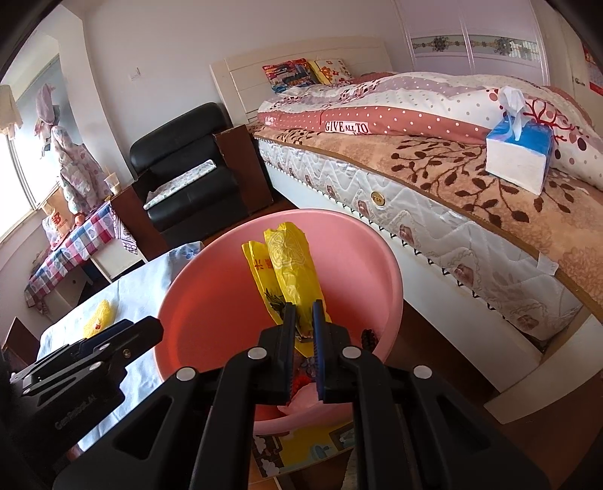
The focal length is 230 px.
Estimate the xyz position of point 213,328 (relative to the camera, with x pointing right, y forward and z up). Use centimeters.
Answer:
(-10.7, 25.1, -9.5)

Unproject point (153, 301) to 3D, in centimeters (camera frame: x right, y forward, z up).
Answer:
(-20.2, 26.3, -7.1)

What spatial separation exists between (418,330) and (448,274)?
0.23 m

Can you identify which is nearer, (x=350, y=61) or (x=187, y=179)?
(x=187, y=179)

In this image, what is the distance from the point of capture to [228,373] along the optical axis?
0.217ft

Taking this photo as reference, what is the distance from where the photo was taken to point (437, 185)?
31.4cm

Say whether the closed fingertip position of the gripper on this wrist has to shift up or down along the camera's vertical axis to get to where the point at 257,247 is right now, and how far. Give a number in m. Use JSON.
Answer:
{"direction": "up", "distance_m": 0.037}

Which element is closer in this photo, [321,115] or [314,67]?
[321,115]

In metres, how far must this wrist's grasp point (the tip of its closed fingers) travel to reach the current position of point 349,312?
0.20

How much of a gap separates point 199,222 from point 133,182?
487mm

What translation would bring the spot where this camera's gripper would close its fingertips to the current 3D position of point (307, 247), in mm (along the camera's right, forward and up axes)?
(2, 32, 37)

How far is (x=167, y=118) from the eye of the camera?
143.6cm

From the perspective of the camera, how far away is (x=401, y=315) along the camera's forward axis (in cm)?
13.0

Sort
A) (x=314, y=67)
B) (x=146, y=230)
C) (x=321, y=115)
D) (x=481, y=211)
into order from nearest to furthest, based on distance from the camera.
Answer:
(x=481, y=211)
(x=321, y=115)
(x=146, y=230)
(x=314, y=67)

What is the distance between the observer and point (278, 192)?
56.71 inches

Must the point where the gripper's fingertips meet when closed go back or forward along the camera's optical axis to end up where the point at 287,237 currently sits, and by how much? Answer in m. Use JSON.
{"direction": "forward", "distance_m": 0.032}

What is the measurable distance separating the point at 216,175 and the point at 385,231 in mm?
1028

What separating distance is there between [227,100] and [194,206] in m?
0.97

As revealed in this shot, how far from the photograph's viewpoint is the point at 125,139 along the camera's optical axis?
4.397 feet

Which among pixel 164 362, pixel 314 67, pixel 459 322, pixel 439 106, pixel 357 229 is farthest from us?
pixel 314 67

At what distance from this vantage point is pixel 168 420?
0.140 ft

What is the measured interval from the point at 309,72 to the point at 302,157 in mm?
1331

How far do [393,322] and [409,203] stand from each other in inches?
13.89

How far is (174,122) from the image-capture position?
1.40 metres

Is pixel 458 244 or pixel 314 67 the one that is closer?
pixel 458 244

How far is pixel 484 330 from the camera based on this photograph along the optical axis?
333mm

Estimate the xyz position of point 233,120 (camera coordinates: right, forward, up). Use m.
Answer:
(-0.546, 1.576, 1.011)
